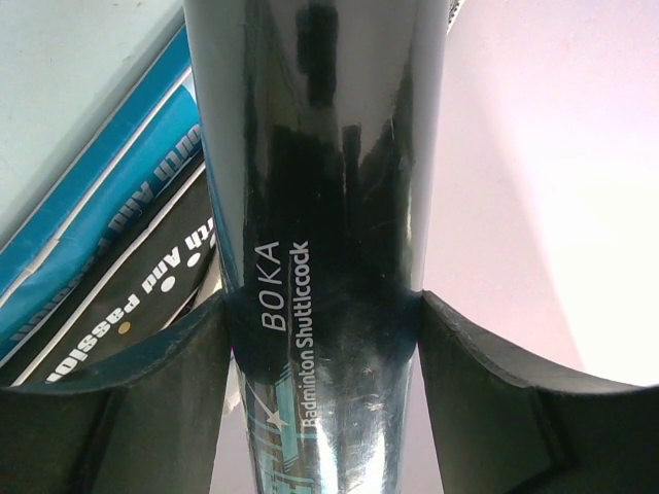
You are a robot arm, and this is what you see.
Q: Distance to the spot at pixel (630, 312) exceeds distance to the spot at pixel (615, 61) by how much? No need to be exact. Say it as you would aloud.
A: twenty-three centimetres
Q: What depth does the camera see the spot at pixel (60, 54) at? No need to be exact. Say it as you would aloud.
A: fifteen centimetres
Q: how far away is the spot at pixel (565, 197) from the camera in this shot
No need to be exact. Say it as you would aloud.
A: sixty-two centimetres
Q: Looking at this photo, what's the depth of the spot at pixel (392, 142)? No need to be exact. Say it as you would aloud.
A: nine centimetres
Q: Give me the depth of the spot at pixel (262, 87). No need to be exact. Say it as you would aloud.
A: eight centimetres
